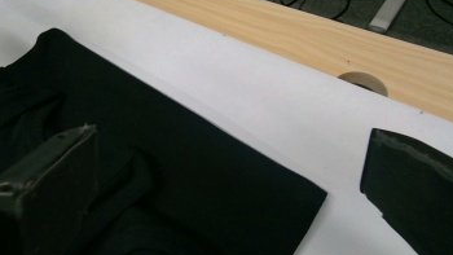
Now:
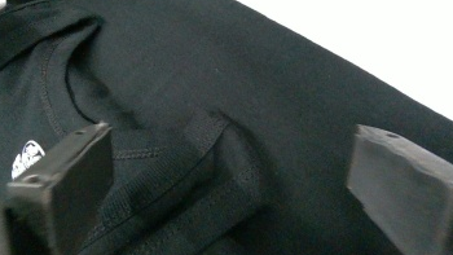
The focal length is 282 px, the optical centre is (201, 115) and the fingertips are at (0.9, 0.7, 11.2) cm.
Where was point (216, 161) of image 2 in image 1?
[130, 170]
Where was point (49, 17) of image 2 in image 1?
[31, 95]
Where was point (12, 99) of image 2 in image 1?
[7, 147]
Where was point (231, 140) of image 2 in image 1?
[138, 159]
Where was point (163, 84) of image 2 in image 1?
[104, 133]
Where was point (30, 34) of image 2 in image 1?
[19, 106]
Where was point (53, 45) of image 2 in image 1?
[34, 113]
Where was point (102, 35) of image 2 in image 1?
[65, 105]
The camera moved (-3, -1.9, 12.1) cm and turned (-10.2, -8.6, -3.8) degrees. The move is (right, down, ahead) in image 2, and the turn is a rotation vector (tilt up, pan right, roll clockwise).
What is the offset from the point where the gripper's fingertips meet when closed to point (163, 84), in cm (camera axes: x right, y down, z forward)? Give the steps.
In image 1: (104, 133)
Lens distortion: small, but the parallax is too slight for a reliable depth
Depth ≈ 15.8 cm
Right of the camera = (x - centre x) * depth / focal length = (163 - 201) * 15.8 / 282 = -2.1 cm
Down from the camera = (y - centre y) * depth / focal length = (84 - 115) * 15.8 / 282 = -1.7 cm
From the fingertips = (right, down, depth) - fingertips = (-2.1, -1.7, 15.8) - (0.9, 0.7, 11.2) = (-3.0, -2.4, 4.6) cm
Is that point where the fingertips would close? no
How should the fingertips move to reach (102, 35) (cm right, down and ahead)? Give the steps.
In image 1: (65, 105)
Lens distortion: small, but the parallax is too slight for a reliable depth
Depth ≈ 19.1 cm
Right of the camera = (x - centre x) * depth / focal length = (102 - 201) * 19.1 / 282 = -6.7 cm
Down from the camera = (y - centre y) * depth / focal length = (35 - 115) * 19.1 / 282 = -5.4 cm
From the fingertips = (right, down, depth) - fingertips = (-6.7, -5.4, 19.1) - (0.9, 0.7, 11.2) = (-7.6, -6.1, 7.9) cm
Is that point where the fingertips would close? no
